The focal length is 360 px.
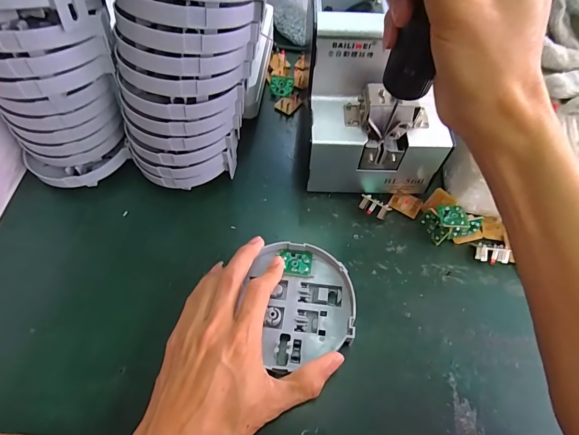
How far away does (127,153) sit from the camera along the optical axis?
1.197 ft

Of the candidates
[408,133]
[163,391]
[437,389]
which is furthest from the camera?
[408,133]

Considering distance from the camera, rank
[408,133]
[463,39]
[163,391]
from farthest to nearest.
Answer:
[408,133] → [163,391] → [463,39]

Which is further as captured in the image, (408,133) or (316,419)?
(408,133)

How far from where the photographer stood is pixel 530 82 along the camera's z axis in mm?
174

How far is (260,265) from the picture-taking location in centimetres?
31.4

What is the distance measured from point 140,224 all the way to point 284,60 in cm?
28.1

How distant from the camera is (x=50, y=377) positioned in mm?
280

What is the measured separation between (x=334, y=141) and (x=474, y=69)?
14.5 centimetres

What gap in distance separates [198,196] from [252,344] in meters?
0.176

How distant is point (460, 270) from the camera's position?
1.086 ft

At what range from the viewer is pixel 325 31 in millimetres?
276

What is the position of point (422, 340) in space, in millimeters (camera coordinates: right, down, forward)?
(112, 103, 298)

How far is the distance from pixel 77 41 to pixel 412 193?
1.042 feet

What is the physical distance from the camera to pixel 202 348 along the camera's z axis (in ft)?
0.814

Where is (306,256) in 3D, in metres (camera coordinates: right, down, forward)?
(0.015, 0.035, 0.318)

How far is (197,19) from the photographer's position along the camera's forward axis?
243 millimetres

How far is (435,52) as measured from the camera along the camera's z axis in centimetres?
17.9

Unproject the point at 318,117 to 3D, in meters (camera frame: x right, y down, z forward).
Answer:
(0.025, -0.088, 0.315)

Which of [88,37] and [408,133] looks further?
[408,133]

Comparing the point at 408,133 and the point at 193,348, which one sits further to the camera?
the point at 408,133

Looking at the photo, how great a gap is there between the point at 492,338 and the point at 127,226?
0.346 metres

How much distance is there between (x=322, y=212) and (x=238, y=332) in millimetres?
156
